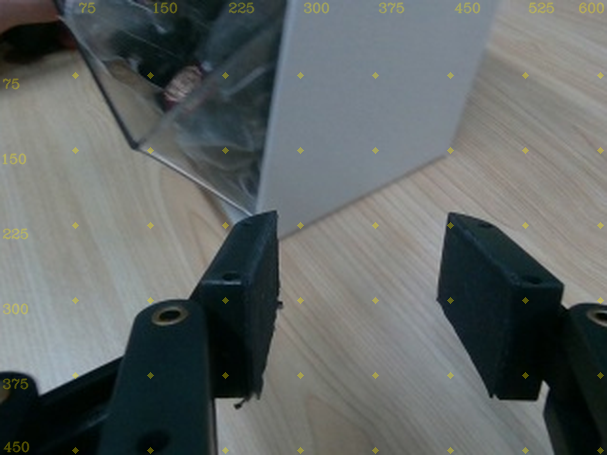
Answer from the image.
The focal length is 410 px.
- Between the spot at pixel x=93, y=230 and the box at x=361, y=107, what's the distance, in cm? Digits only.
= 14.4
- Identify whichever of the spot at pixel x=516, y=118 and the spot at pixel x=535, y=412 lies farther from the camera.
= spot at pixel x=516, y=118
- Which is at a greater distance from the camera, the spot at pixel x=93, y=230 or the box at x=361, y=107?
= spot at pixel x=93, y=230
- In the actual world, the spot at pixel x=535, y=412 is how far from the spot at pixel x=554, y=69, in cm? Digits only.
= 24.9
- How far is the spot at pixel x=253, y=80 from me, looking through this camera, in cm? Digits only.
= 14.3
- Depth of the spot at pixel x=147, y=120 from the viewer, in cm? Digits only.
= 14.7
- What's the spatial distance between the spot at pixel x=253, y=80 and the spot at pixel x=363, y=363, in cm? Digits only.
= 11.5
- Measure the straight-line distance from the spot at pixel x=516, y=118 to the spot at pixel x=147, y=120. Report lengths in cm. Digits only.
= 22.1
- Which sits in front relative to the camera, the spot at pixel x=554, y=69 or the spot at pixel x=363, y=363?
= spot at pixel x=363, y=363
